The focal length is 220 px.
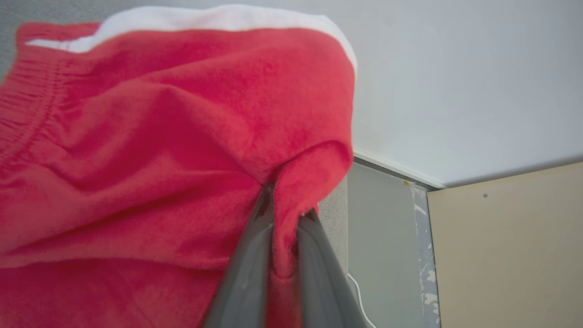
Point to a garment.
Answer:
(137, 137)

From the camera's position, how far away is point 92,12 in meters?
0.189
